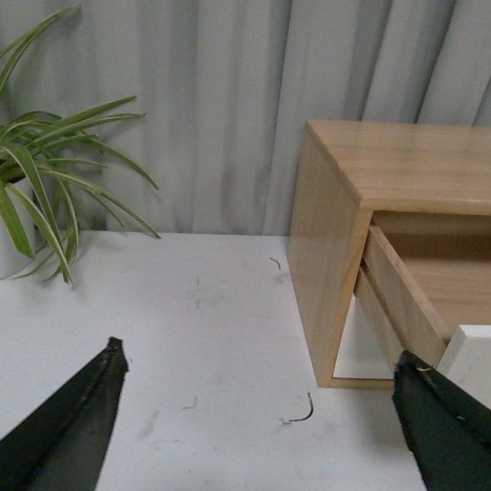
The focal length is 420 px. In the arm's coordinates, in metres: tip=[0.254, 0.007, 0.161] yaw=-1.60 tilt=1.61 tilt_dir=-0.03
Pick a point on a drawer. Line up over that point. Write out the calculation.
Drawer: at (462, 299)
Spot straight below the gripper: below the image
Offset right in the image ≈ 0.206 m
Offset up in the image ≈ 0.216 m
Image right, in the arm's axes = (cos(yaw), sin(yaw)) = (cos(-1.60), sin(-1.60)) = (-0.029, -1.000)
Image up, in the arm's axes = (-sin(yaw), cos(yaw)) = (1.000, -0.029)
Move = offset right × image right + offset up × image up = 0.206 × (-0.029, -1.000) + 0.216 × (1.000, -0.029) = (0.210, -0.212) m
Target = tip + move = (0.254, 0.007) + (0.210, -0.212) = (0.464, -0.205) m
Distance to move = √(0.210² + (-0.212)²) = 0.298 m
Lined up to begin with (within 0.02 m)? 0.298 ≥ 0.02, so no
